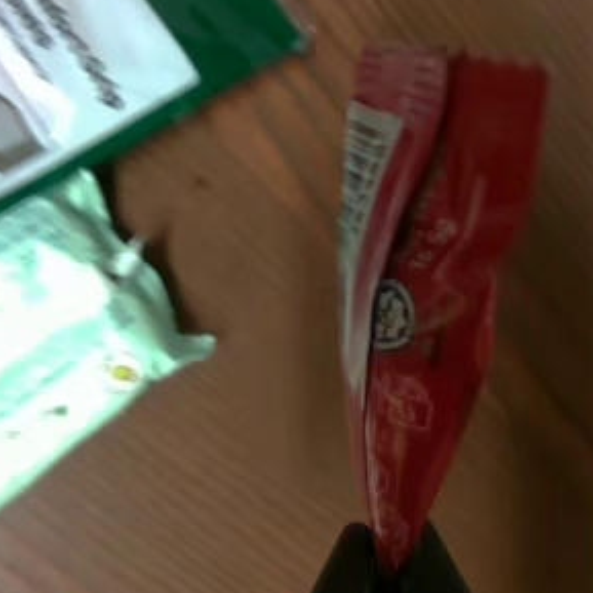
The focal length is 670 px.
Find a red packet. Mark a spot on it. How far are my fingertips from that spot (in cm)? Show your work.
Where the fingertips would meet: at (374, 578), depth ≈ 9.5 cm
Red packet: at (448, 109), depth ≈ 6.5 cm
Forward = object depth − fingertip depth = 6.5 − 9.5 = -3.0 cm
Right of the fingertips ≈ 0.7 cm
Down from the fingertips ≈ -5.7 cm
Straight-line distance = √(forward² + right² + down²) = √((-3.0)² + 0.7² + (-5.7)²) = 6.5 cm
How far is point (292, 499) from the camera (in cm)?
25.2
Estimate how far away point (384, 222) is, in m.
0.072
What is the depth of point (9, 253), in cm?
19.1
